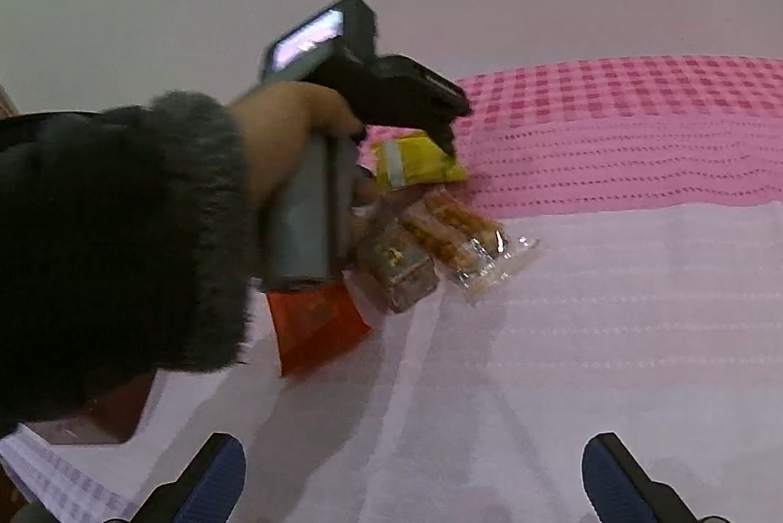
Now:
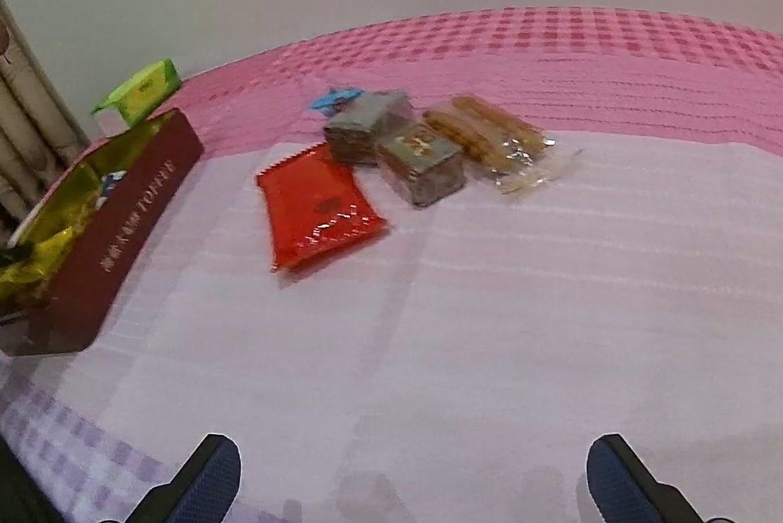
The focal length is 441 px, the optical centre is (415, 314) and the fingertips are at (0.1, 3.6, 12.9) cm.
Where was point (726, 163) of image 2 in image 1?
[675, 227]
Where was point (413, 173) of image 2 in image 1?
[390, 283]
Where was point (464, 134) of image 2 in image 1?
[434, 235]
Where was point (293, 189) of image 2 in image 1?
[292, 301]
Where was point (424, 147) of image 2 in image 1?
[397, 256]
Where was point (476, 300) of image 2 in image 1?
[447, 396]
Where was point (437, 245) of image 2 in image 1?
[414, 347]
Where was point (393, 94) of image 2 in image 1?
[372, 203]
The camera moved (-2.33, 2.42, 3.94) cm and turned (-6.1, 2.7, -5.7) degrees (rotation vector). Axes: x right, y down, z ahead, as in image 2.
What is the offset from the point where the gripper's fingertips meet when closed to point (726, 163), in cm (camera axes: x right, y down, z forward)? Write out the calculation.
In image 1: (675, 227)
Lens distortion: too large to triangulate
Estimated depth ≈ 19.8 cm
Right of the camera ≈ 18.1 cm
Down from the camera ≈ -8.8 cm
From the fingertips = (right, down, depth) - fingertips = (18.1, -8.8, 19.8) - (0.1, 3.6, 12.9) = (18.0, -12.4, 6.9) cm
Between the fingers? no
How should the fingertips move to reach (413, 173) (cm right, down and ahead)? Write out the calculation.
In image 1: (390, 283)
Lens distortion: too large to triangulate
Estimated depth ≈ 21.5 cm
Right of the camera ≈ -0.1 cm
Down from the camera ≈ -7.1 cm
From the fingertips = (right, down, depth) - fingertips = (-0.1, -7.1, 21.5) - (0.1, 3.6, 12.9) = (-0.2, -10.7, 8.6) cm
Between the fingers? no
